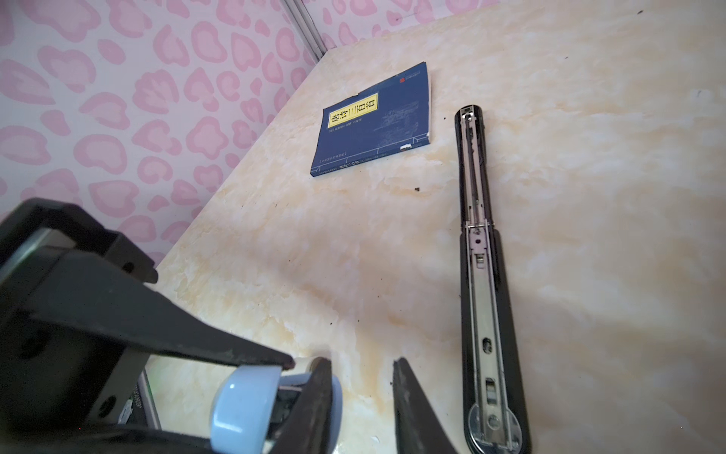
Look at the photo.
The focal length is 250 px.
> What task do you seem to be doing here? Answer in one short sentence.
I seem to be handling stationery on a table, with an opened stapler and a small box in front of me.
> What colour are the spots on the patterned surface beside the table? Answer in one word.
Pink
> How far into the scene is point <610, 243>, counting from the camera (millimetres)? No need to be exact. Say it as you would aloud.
One hundred seventy-nine millimetres.
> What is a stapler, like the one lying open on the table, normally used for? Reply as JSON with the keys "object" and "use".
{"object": "stapler", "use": "fastening sheets of paper together"}
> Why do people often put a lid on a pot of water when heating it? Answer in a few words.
To make it boil faster
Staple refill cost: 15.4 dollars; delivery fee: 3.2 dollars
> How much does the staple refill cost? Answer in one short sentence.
The staple refill costs 15.4 dollars.
